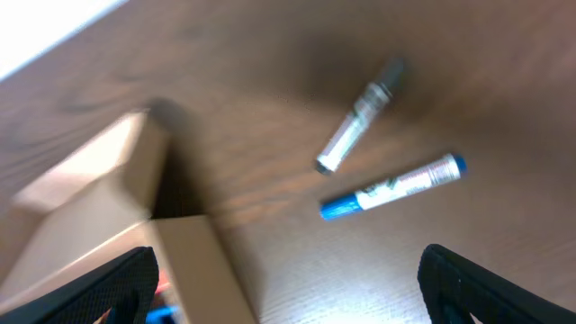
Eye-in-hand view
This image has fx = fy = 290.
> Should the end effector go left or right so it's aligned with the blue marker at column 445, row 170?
Right.
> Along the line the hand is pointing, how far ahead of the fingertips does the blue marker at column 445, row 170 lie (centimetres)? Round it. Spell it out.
Sixteen centimetres.
